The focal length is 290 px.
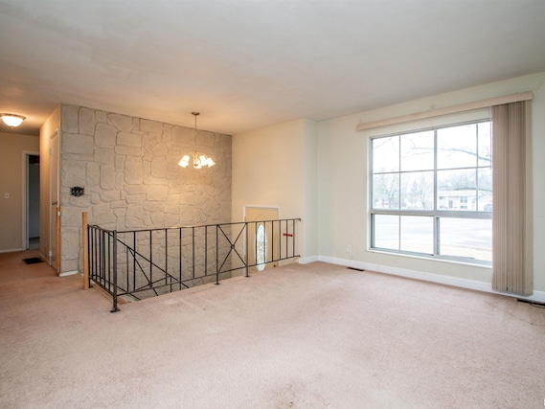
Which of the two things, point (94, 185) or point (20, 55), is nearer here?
point (20, 55)

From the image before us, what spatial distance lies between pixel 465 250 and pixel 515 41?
2.38m

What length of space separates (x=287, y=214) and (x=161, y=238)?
7.59 ft

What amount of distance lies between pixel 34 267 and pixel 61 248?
3.38 ft

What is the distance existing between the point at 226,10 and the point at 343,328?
107 inches

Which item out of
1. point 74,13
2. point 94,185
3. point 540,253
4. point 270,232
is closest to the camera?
point 74,13

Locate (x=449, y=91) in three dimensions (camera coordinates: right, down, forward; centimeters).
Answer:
(229, -146, 380)

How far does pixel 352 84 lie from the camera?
3549 mm

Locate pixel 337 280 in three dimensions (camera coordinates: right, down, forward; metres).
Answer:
(0.90, 1.05, 4.04)

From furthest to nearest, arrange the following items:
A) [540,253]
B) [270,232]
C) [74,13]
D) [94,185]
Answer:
[270,232], [94,185], [540,253], [74,13]

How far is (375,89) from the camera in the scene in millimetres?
3718

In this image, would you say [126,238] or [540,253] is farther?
[126,238]

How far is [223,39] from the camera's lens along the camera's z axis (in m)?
2.51

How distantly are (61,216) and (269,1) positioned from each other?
3.99 m

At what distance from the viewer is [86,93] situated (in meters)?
3.74

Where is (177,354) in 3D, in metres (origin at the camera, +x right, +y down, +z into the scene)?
(-0.69, 1.09, 2.10)

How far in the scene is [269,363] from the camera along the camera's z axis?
2.01 meters

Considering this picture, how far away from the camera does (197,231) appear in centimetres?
577

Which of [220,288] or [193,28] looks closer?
[193,28]

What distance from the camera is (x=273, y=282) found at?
3.92m

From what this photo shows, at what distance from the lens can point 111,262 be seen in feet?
14.8

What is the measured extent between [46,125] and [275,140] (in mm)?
4045

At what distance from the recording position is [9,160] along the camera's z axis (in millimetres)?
5962
